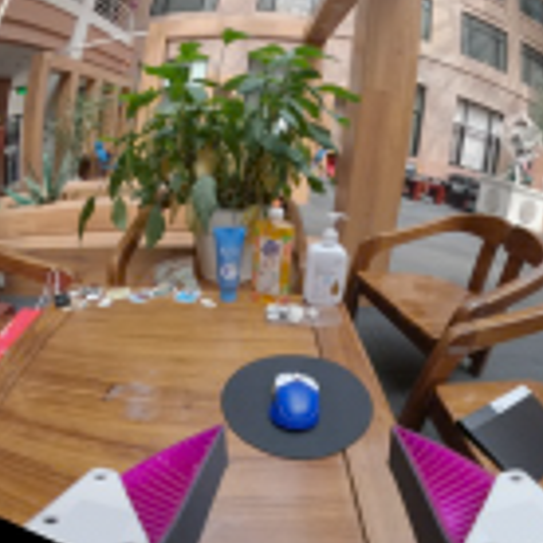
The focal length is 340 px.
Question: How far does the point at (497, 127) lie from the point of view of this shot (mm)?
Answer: ~6390 mm.

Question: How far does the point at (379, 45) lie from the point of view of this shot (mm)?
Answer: ~1423 mm.

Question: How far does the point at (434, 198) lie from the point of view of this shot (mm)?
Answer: ~6374 mm.

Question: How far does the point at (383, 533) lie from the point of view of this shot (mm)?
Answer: ~259 mm.

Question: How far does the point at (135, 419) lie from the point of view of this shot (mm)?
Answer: ~401 mm.

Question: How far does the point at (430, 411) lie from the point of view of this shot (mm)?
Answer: ~731 mm.

